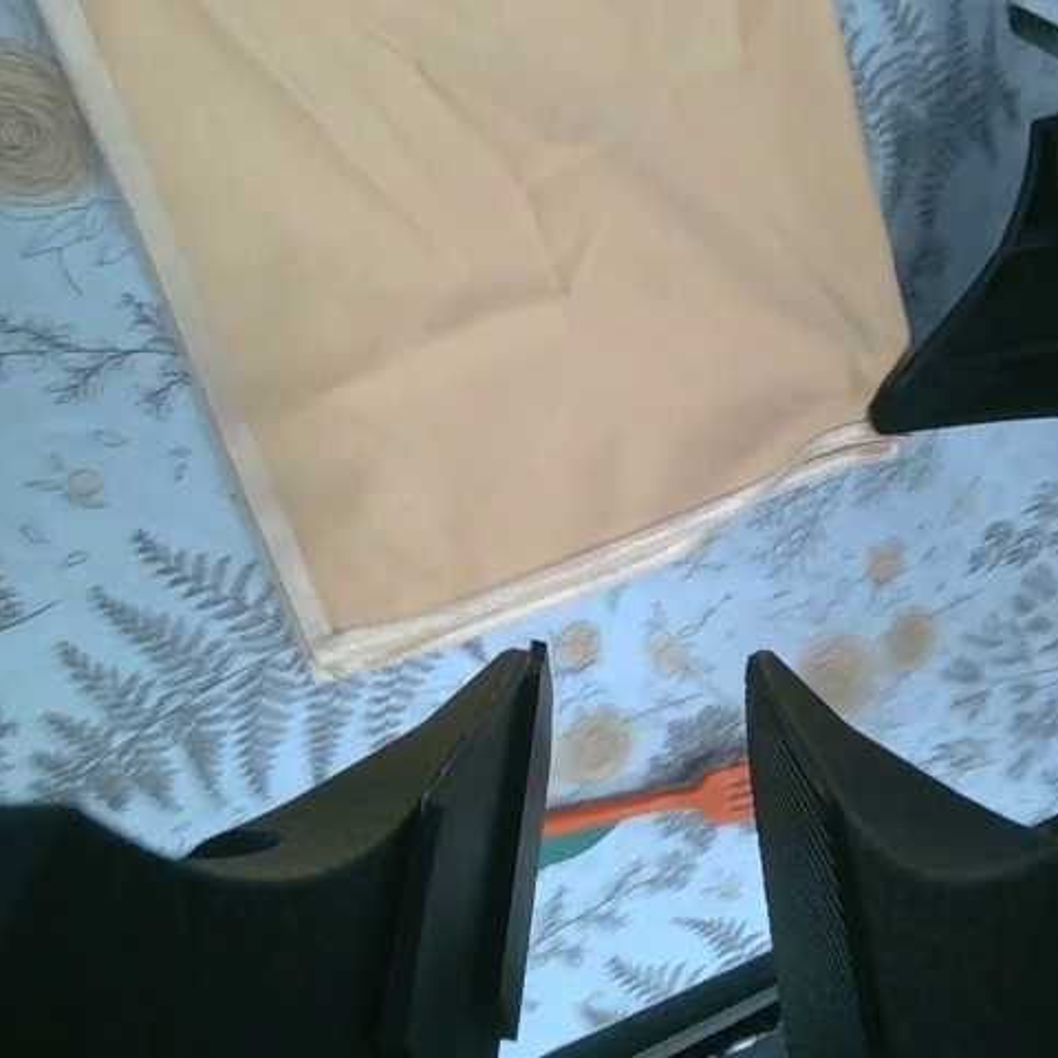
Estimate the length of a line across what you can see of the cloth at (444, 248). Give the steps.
Real size ≈ 24.3 cm
Opposite edges: (185, 347), (852, 93)
Apparent size = √((852 − 185)² + (347 − 93)²) = 714 px
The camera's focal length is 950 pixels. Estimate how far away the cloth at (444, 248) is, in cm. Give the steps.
Distance from the camera = focal length × real size ÷ apparent size = 950 × 24.3 ÷ 714 = 32.3 cm
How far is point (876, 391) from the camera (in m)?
0.37
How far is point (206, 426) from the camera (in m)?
0.28
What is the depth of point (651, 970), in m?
0.37
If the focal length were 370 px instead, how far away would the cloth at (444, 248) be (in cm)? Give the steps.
Distance from the camera = focal length × real size ÷ apparent size = 370 × 24.3 ÷ 714 = 12.6 cm
